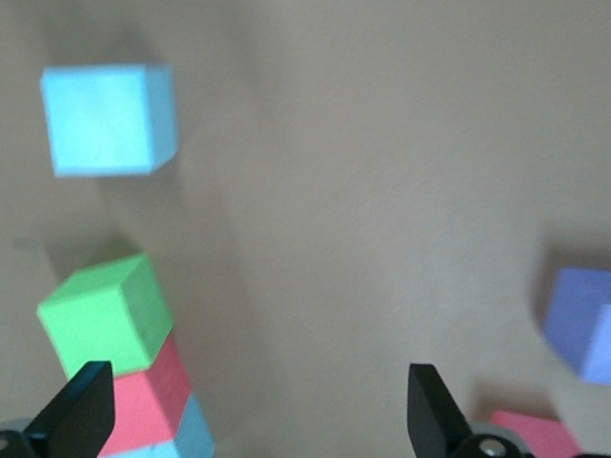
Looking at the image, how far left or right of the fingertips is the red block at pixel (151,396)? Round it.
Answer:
9 centimetres left
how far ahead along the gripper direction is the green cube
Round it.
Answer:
~16 centimetres
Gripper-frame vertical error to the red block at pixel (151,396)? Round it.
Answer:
9 centimetres down
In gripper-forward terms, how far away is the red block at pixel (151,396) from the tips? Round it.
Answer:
~17 centimetres
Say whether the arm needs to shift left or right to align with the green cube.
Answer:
left
